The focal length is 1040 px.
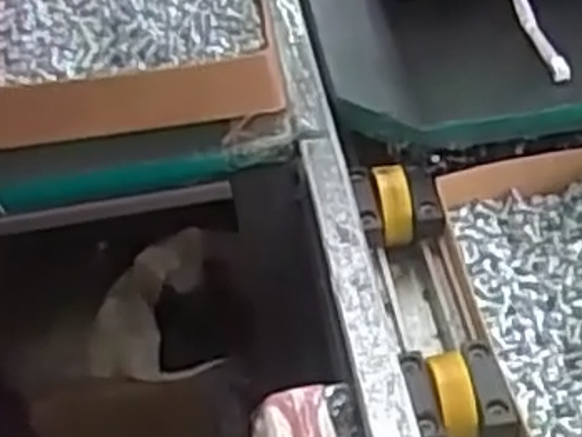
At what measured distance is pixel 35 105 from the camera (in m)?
0.59

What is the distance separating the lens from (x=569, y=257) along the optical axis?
599 mm

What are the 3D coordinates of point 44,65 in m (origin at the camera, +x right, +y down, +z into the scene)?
(-0.142, -0.089, 0.628)

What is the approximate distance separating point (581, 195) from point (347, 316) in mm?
203

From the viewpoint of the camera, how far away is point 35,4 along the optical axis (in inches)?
26.33

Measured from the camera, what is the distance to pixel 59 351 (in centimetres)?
93.1

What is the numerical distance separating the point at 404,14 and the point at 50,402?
48.6cm

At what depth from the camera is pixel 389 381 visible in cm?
47.8

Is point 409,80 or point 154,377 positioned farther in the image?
point 154,377

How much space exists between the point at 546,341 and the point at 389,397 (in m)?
0.13

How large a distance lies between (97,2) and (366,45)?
169 millimetres

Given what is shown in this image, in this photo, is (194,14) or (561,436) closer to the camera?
(561,436)

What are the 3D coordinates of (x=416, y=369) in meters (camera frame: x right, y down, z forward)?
(0.062, 0.075, 0.513)

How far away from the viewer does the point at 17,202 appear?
60.0 cm

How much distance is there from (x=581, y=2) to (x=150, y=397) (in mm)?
501

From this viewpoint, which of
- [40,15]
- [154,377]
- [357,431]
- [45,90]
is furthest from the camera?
[154,377]

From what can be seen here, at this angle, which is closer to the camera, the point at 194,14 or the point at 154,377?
the point at 194,14

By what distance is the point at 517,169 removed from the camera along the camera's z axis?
629 mm

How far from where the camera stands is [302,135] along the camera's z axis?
1.986 feet

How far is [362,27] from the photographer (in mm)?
667

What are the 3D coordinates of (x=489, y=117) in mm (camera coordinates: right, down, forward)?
(115, -59, 595)

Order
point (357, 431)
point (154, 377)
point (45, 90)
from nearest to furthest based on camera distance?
point (357, 431) → point (45, 90) → point (154, 377)
